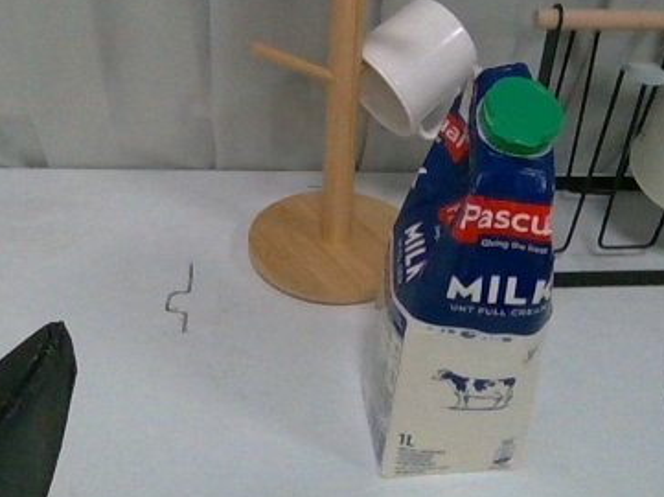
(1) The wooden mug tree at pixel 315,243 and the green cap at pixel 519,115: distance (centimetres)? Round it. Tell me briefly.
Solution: ~27 cm
